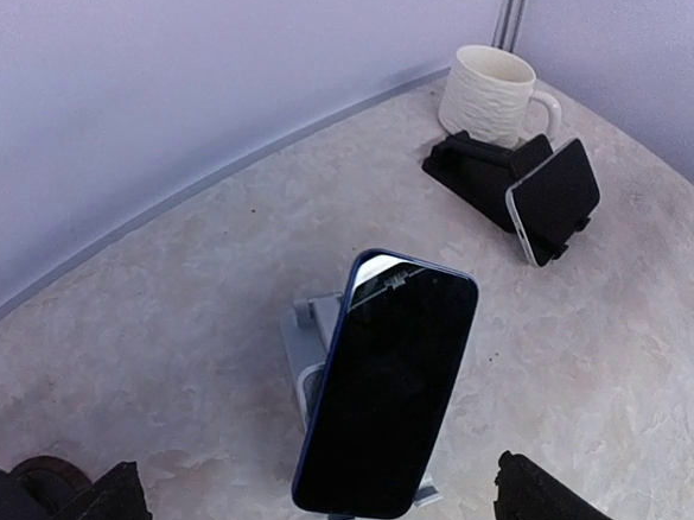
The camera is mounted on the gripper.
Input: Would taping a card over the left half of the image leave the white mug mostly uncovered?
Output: Yes.
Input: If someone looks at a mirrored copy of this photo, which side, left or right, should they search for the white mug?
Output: Left.
